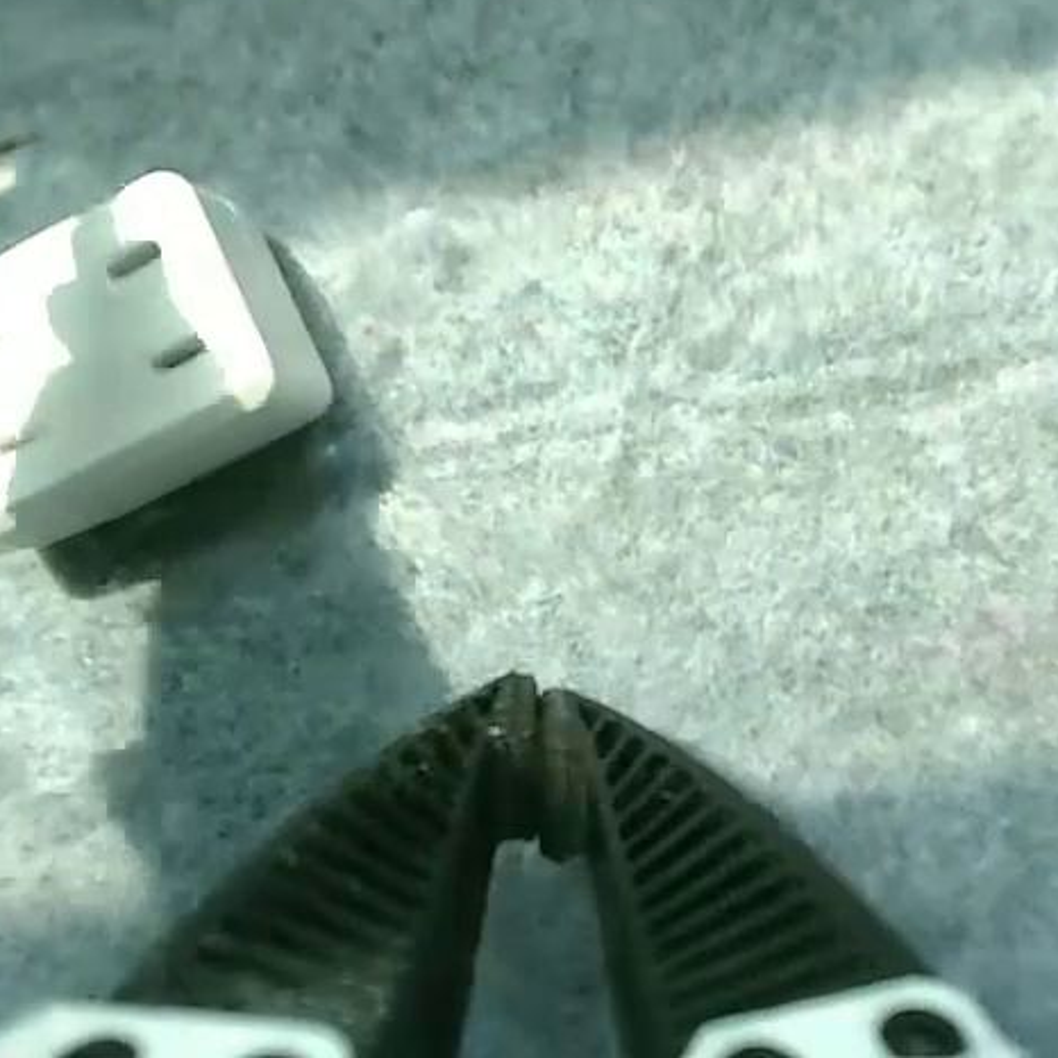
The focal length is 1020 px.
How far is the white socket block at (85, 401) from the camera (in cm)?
12.0
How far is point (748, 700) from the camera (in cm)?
13.5
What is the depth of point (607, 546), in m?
0.135
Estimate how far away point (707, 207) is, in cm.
13.5
